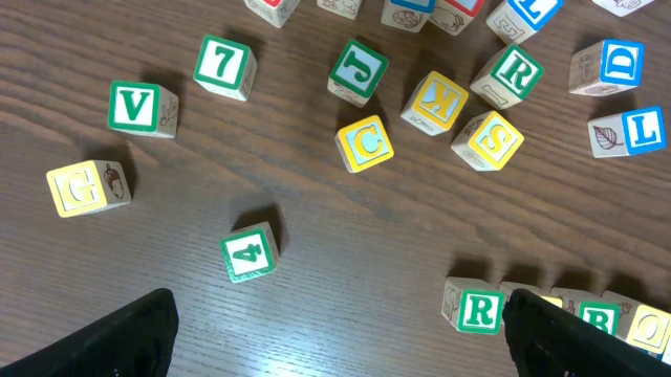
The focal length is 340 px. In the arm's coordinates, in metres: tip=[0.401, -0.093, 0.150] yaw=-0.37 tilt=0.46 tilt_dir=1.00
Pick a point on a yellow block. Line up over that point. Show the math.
Yellow block: at (362, 139)
Where the gripper would land: (315, 233)
Error right in the picture ≈ 0.029 m
Error up in the picture ≈ 0.066 m
Picture right, in the arm's axes = (cos(yaw), sin(yaw)) = (cos(-0.37), sin(-0.37)) = (0.932, -0.362)
Picture up, in the arm's axes = (-sin(yaw), cos(yaw)) = (0.362, 0.932)
Move = error right × picture right + error up × picture up = 0.029 × (0.932, -0.362) + 0.066 × (0.362, 0.932) = (0.051, 0.051) m
Target = tip + move = (0.401, -0.093) + (0.051, 0.051) = (0.452, -0.042) m
Distance to move = √(0.051² + 0.051²) = 0.072 m
Lined up to begin with (within 0.02 m)? 0.072 ≥ 0.02, so no
